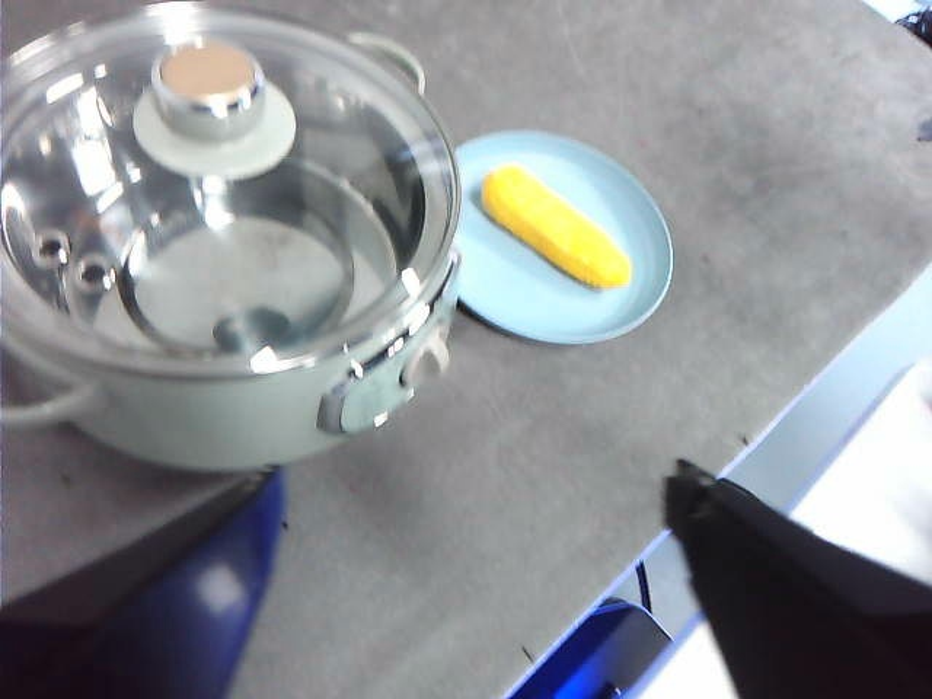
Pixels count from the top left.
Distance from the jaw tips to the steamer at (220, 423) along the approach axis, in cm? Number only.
16.8
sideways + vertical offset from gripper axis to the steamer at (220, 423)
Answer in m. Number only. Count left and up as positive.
[+0.122, -0.071]
